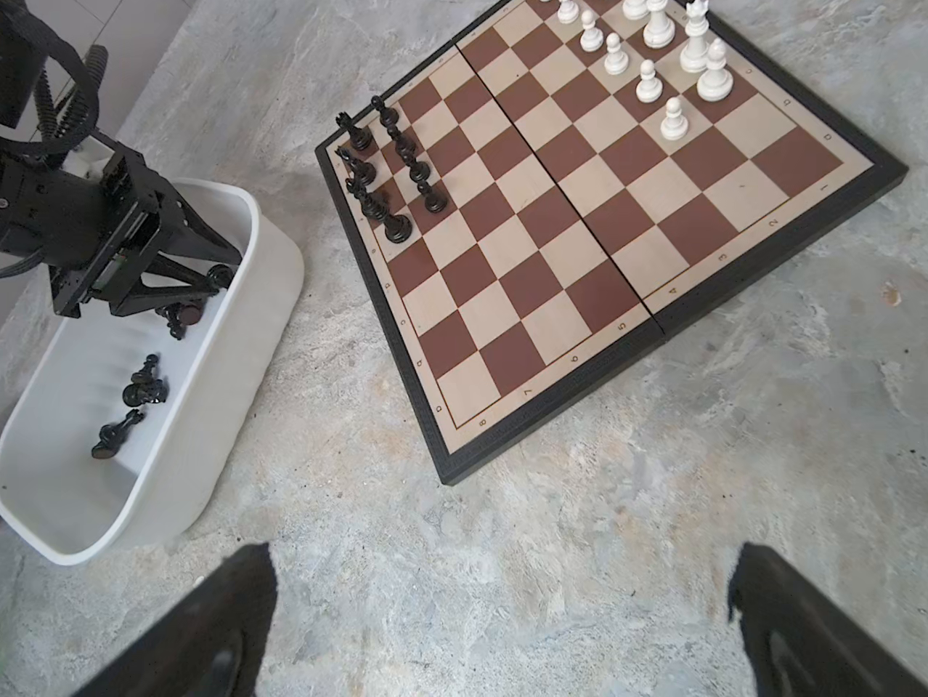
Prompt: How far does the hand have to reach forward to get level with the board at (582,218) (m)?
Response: The board at (582,218): 0.230 m.

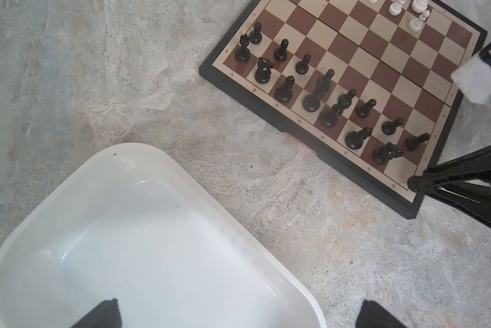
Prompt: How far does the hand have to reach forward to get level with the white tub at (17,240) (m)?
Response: The white tub at (17,240): 0.089 m.

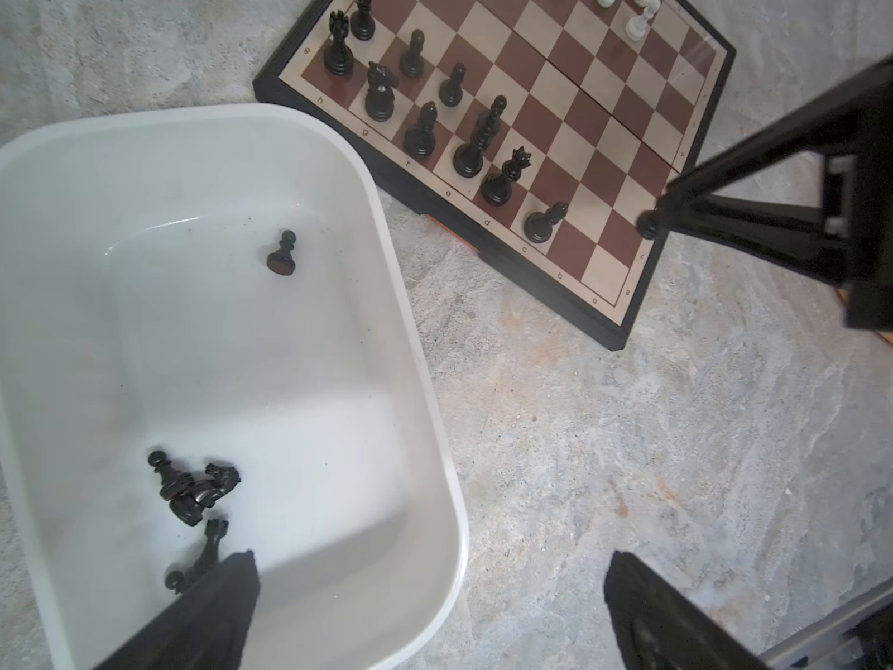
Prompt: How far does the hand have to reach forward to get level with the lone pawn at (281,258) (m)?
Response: The lone pawn at (281,258): 0.161 m.

